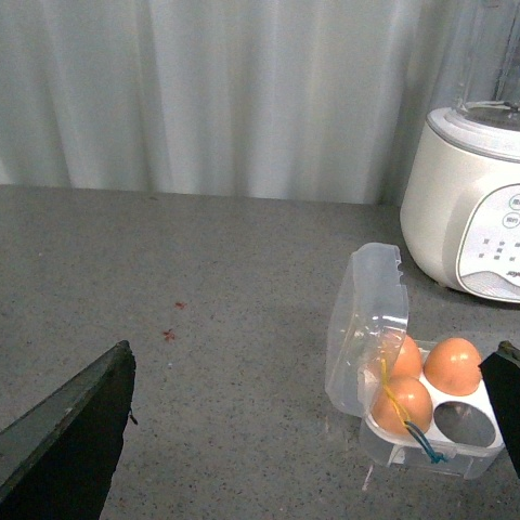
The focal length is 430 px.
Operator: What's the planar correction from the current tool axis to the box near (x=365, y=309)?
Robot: 4.8 centimeters to the right and 7.8 centimeters down
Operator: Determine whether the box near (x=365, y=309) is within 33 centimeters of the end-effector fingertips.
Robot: Yes
